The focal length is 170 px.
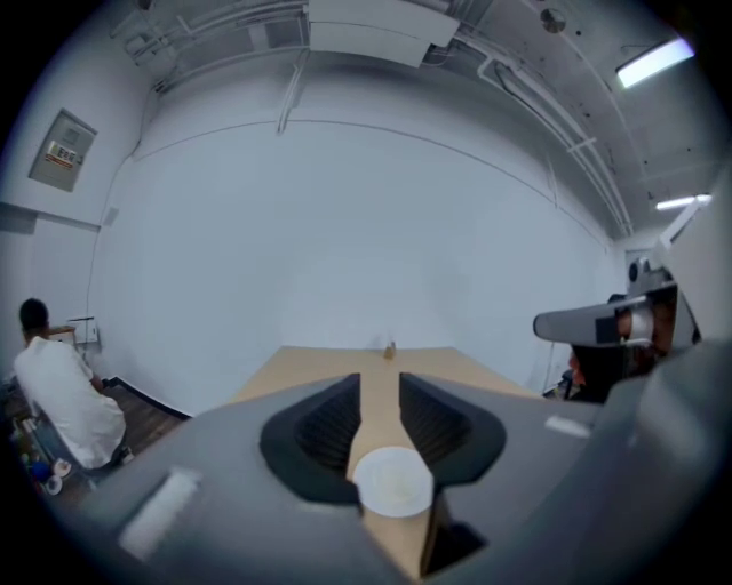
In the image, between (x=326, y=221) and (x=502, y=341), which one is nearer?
(x=326, y=221)

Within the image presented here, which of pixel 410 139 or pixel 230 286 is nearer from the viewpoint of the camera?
pixel 230 286

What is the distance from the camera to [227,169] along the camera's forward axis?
688 millimetres

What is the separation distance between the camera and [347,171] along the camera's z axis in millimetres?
811

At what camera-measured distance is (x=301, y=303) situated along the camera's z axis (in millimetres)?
795

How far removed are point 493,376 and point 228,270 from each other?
1309mm

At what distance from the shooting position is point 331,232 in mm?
809

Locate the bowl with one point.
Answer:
[394, 481]

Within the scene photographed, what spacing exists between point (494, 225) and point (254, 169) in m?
1.511

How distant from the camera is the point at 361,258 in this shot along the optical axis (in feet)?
2.752

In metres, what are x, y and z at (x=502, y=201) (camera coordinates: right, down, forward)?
(0.967, -0.658, 0.997)

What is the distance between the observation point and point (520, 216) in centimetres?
103.5

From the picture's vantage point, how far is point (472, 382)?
55.1 cm

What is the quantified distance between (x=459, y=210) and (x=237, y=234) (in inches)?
49.09

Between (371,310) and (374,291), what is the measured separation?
0.093 m

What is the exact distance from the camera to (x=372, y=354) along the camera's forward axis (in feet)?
2.610

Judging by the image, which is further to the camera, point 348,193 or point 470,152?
point 470,152

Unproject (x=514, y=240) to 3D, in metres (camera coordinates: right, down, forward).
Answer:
(1.045, -0.370, 1.017)
